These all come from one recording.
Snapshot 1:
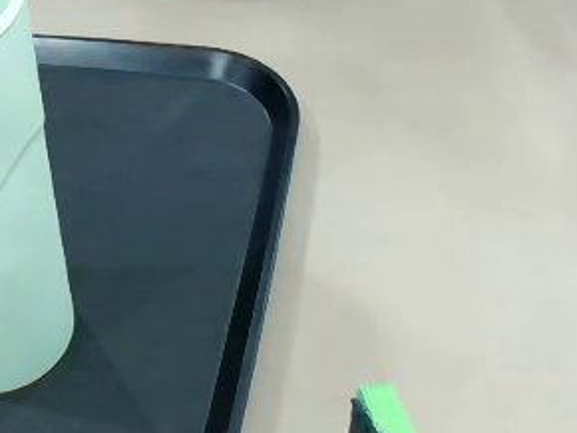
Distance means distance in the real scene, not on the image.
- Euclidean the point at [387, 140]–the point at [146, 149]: 12.9 cm.
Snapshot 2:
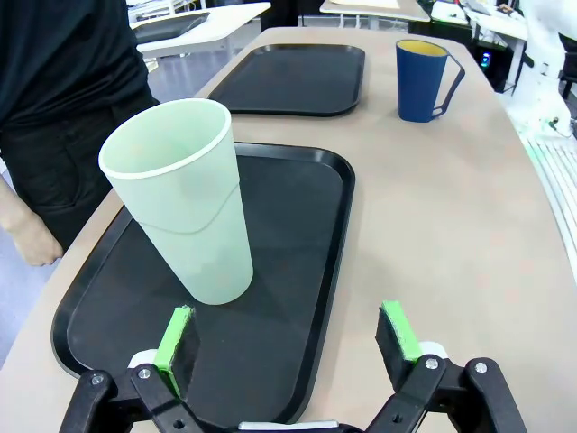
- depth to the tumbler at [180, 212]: 18.1 cm.
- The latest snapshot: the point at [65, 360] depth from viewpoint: 23.7 cm.
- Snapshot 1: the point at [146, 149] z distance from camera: 36.7 cm.
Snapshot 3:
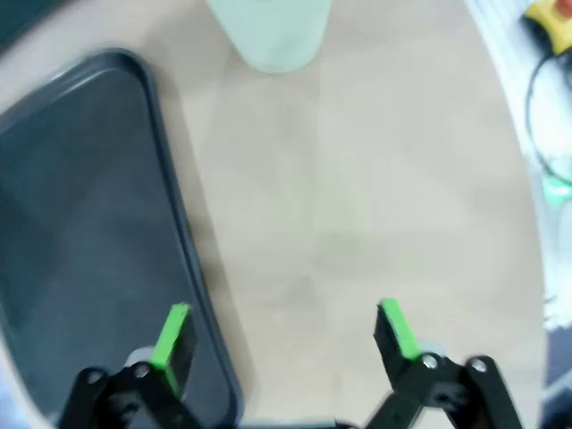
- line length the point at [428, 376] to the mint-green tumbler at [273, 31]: 17.5 cm.
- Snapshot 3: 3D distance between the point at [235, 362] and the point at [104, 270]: 13.0 cm.
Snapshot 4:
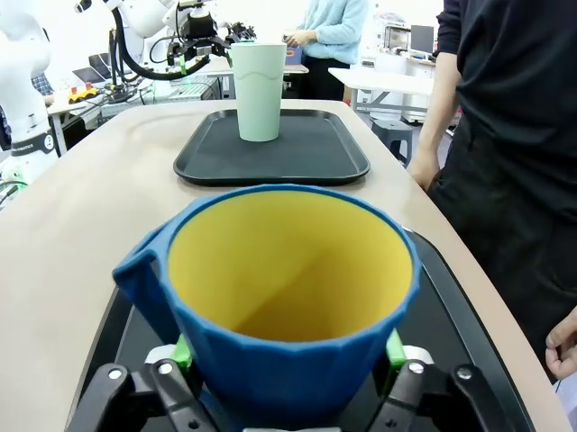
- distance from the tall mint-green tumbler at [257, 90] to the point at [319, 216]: 40.7 cm.
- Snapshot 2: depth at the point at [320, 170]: 39.7 cm.
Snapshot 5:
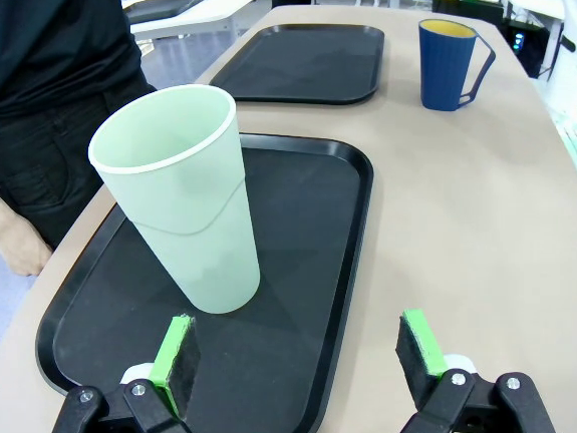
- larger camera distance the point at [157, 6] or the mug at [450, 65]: The point at [157, 6].
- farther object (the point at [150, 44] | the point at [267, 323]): The point at [150, 44].
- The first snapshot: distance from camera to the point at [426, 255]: 33.5 cm.
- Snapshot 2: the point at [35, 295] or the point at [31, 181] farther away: The point at [35, 295].
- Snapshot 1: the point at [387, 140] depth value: 38.7 cm.
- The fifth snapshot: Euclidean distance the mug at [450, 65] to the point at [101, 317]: 48.2 cm.
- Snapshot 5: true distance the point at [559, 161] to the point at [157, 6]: 129.0 cm.
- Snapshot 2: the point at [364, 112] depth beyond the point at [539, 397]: 30.2 cm.
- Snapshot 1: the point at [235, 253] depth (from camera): 32.6 cm.
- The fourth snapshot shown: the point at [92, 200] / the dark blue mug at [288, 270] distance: 34.3 cm.
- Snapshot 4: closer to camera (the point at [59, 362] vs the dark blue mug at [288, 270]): The dark blue mug at [288, 270].
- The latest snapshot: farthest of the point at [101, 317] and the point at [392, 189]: The point at [392, 189].
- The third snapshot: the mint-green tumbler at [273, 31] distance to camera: 15.6 cm.
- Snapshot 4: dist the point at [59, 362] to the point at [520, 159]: 47.1 cm.
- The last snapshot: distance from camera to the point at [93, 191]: 50.4 cm.
